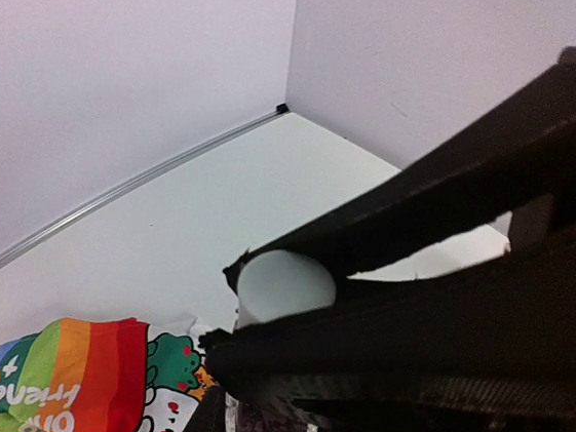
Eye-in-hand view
point (418, 91) vs point (169, 309) closest	Point (169, 309).
point (12, 213) depth (from camera)	45.2 cm.
distance camera to point (429, 7)	53.3 cm.
point (13, 17) depth estimate	30.7 cm.
further back: point (429, 56) or point (23, 310)	Point (429, 56).
3D dist point (169, 309) to point (418, 91)	59.6 cm.
line length point (23, 310) to point (429, 7)	83.8 cm.
